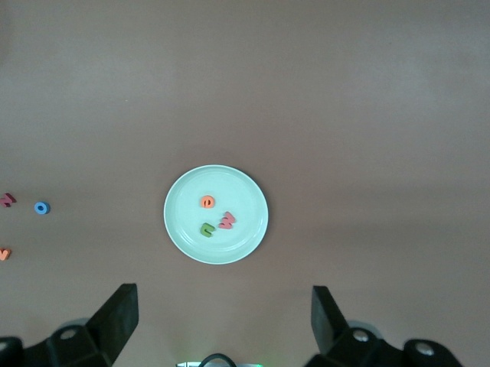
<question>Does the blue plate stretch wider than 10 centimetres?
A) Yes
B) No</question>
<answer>A</answer>
